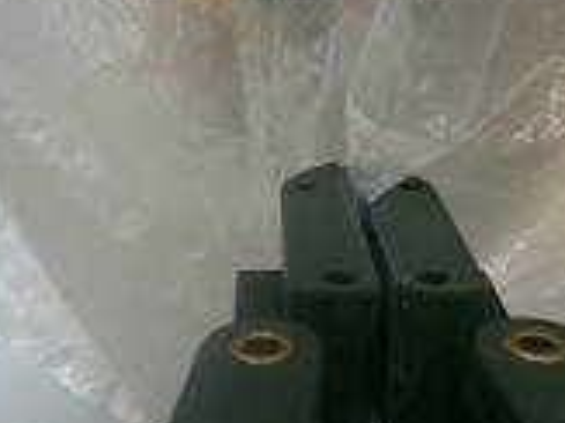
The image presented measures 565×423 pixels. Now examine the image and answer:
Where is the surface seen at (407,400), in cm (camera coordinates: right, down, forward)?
(1.4, 2.1, 8.2)

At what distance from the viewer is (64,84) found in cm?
19.1

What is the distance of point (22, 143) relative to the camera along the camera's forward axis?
0.187 metres

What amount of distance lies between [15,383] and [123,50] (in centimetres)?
8.4

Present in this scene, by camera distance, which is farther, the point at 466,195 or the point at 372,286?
the point at 466,195

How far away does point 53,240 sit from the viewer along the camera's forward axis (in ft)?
0.571

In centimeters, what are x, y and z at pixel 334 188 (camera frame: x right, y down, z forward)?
(0.8, -0.3, 11.1)

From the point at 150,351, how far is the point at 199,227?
0.029 metres

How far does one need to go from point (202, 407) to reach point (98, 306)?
0.339 ft

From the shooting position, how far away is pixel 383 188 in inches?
4.78

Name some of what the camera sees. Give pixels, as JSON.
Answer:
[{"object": "film", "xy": [539, 98]}]

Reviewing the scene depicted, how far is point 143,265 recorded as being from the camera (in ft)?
0.553

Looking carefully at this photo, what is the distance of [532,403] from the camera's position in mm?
66

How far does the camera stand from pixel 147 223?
0.172 metres

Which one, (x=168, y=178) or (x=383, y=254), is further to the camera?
(x=168, y=178)

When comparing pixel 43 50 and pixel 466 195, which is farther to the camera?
pixel 43 50

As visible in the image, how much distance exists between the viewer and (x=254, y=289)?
0.308ft
